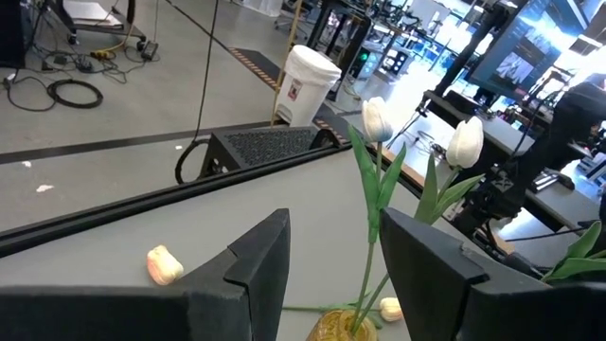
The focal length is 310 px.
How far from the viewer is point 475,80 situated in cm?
118.6

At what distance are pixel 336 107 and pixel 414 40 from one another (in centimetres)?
180.8

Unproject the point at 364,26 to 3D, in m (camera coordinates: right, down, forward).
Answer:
(0.631, -1.575, 3.283)

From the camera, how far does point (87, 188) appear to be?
4.568ft

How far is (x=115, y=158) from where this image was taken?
1.590m

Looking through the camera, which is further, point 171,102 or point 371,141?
point 171,102

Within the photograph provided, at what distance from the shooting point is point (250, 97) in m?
2.783

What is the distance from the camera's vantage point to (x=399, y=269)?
0.088m

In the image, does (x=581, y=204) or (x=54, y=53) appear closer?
(x=581, y=204)

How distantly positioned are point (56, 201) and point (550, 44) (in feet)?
7.258

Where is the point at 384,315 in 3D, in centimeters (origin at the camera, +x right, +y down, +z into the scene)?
(12.1, 21.6, 46.3)

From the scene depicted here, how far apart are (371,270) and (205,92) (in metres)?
2.329

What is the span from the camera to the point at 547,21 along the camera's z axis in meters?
1.157

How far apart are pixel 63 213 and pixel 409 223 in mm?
1565

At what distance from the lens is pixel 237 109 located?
251.8 cm

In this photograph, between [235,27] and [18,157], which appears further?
[235,27]

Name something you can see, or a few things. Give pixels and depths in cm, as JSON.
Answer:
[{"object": "gold vase", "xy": [341, 326], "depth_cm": 32.4}]

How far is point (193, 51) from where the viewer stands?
3034 millimetres
